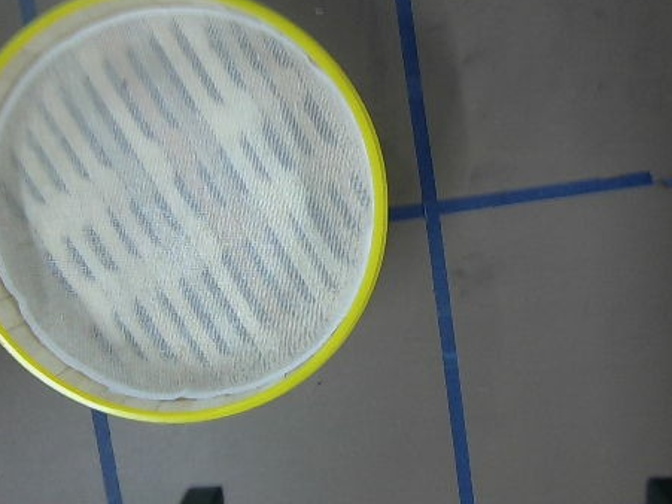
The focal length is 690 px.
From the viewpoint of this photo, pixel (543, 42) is 0.449 meters away.
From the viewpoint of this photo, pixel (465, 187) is 0.462 meters away.
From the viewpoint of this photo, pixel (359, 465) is 0.488 meters away.
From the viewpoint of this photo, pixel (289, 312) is 0.416 meters away.
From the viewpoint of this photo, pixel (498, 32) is 0.449 meters away.
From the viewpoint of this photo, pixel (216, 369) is 0.410 meters away.
